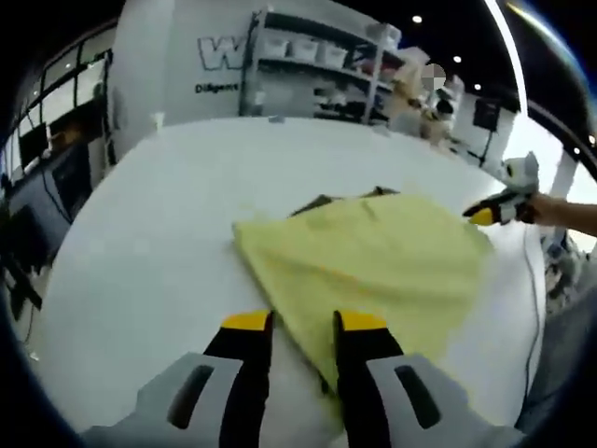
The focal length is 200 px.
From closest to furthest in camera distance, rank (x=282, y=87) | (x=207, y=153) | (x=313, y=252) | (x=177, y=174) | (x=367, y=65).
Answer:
(x=313, y=252)
(x=177, y=174)
(x=207, y=153)
(x=282, y=87)
(x=367, y=65)

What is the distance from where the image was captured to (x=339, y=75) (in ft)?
7.339

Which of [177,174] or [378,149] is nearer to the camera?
[177,174]

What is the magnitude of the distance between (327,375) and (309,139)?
0.574 meters

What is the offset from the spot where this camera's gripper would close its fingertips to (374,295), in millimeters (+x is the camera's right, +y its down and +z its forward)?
(60, 6, 21)

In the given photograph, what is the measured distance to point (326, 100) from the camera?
2255mm

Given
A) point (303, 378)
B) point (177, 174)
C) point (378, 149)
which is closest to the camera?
point (303, 378)

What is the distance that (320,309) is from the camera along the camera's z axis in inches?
5.46

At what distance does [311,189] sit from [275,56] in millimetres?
1978

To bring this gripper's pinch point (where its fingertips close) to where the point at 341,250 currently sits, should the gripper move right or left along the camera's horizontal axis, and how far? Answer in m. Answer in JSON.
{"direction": "right", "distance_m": 0.040}

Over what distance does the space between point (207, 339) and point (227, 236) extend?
110 millimetres

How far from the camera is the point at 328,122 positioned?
2.992 feet

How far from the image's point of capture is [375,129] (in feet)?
3.360

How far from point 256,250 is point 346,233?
0.094m

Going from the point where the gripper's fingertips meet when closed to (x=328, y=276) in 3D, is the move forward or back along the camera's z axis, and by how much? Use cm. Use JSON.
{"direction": "forward", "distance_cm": 3.7}

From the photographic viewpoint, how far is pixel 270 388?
94 mm

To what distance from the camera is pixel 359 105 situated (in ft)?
7.719

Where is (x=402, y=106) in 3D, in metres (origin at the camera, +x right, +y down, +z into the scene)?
(0.810, -0.957, 1.268)

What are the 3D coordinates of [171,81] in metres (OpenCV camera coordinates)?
(-1.521, -1.642, 1.453)

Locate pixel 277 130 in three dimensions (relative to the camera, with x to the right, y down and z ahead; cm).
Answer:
(-8.7, -31.8, 61.7)

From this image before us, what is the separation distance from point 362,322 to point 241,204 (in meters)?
0.205

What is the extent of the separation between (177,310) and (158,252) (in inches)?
2.91

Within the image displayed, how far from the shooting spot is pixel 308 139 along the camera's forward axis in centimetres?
55.4

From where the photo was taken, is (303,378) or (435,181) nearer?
(303,378)

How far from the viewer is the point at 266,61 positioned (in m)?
1.594

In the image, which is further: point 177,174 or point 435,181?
point 435,181

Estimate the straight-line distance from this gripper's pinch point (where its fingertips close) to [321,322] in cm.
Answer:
2.6
